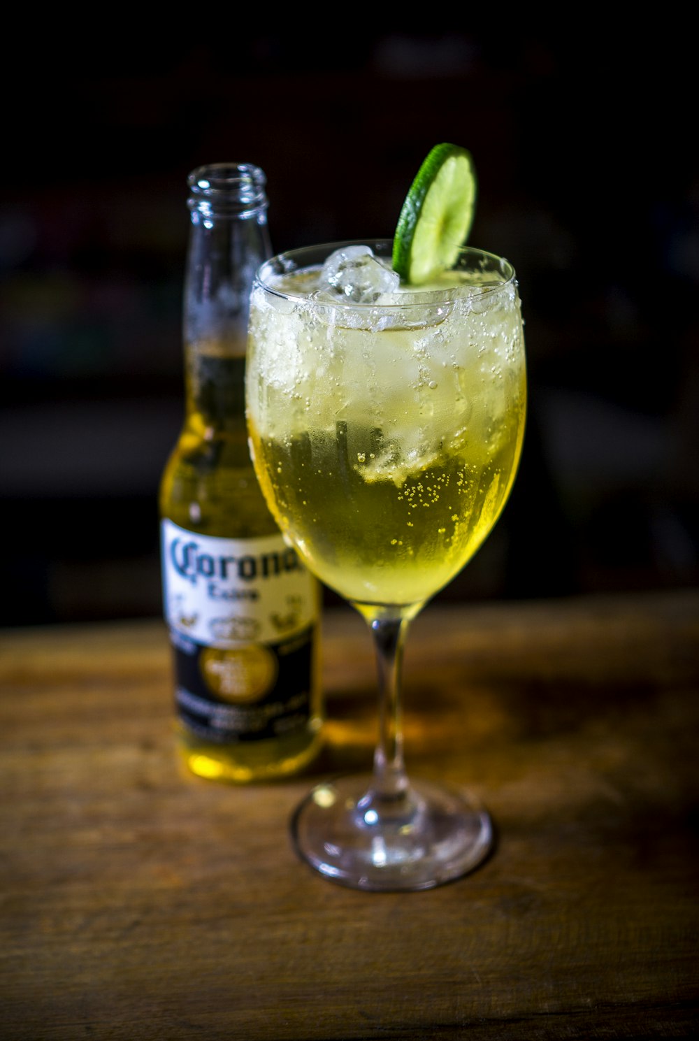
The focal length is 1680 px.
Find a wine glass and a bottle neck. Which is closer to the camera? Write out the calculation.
Wine glass: pixel (387, 500), depth ≈ 54.8 cm
Bottle neck: pixel (221, 284), depth ≈ 62.9 cm
Compare the depths: 54.8 < 62.9
Closer to the camera: wine glass
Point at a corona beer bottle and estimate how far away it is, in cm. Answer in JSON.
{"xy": [231, 521], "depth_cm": 64.3}
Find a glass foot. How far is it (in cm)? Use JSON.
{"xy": [391, 834], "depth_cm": 61.5}
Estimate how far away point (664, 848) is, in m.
0.594
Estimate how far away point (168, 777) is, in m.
0.645
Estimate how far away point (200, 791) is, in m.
0.635
